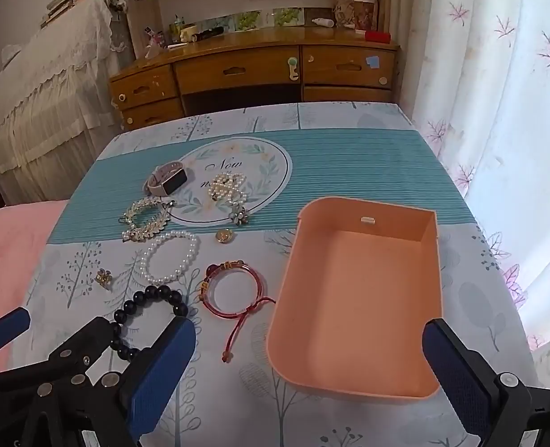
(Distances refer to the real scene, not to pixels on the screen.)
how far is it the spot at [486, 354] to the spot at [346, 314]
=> 0.147m
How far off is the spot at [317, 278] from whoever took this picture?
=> 0.255m
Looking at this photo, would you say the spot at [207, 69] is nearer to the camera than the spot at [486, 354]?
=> no
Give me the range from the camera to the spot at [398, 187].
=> 0.338m
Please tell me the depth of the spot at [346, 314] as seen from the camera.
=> 0.229m
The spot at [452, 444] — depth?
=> 0.131m
